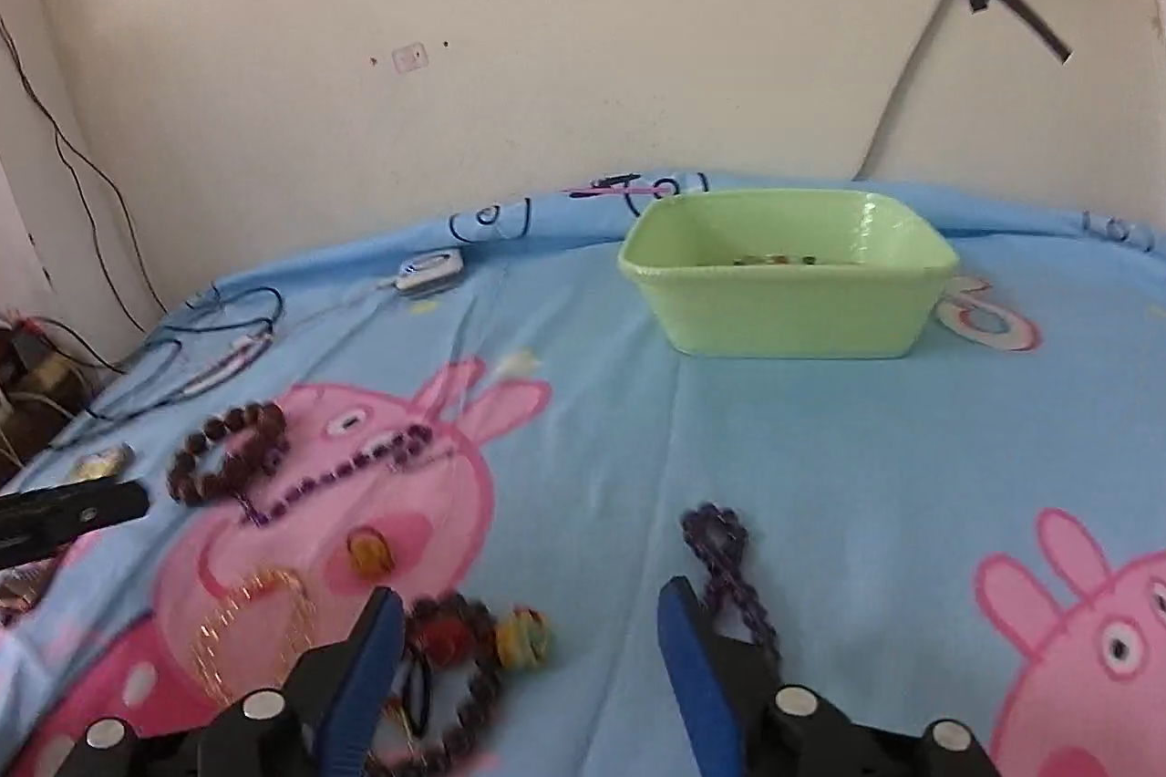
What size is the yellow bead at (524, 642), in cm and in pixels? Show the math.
Real span ≈ 2.0 cm
Endpoints: (515, 608), (532, 671)
Span in pixels = √((532 − 515)² + (671 − 608)²) = 65 px
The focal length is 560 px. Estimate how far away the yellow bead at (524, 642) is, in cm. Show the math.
Depth = focal length × real span / span in pixels = 560 × 2.0 / 65 = 17.2 cm
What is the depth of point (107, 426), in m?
0.438
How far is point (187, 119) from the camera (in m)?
0.501
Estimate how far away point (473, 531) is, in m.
0.219
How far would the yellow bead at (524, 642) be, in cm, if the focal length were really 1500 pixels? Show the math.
Depth = focal length × real span / span in pixels = 1500 × 2.0 / 65 = 46.2 cm
